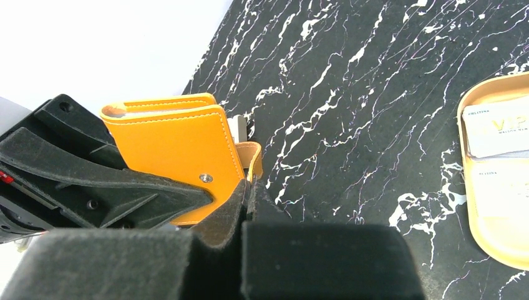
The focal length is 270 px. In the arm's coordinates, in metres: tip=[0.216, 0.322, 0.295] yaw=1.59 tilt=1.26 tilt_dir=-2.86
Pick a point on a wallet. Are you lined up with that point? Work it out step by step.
Wallet: pixel (169, 132)
Where the gripper would land if lowered vertically: (386, 211)
Offset right in the image ≈ -0.033 m
Offset up in the image ≈ 0.029 m
Image right, in the arm's axes = (cos(yaw), sin(yaw)) = (cos(1.59), sin(1.59)) = (-0.019, 1.000)
Image up, in the arm's axes = (-sin(yaw), cos(yaw)) = (-1.000, -0.019)
Move = offset right * image right + offset up * image up = -0.033 * (-0.019, 1.000) + 0.029 * (-1.000, -0.019) = (-0.028, -0.034) m
New position = tip + move = (0.216, 0.322) + (-0.028, -0.034) = (0.188, 0.288) m
Length of the move = sqrt((-0.028)^2 + (-0.034)^2) = 0.044 m
Lined up (within 0.02 m)? 0.044 >= 0.02, so no
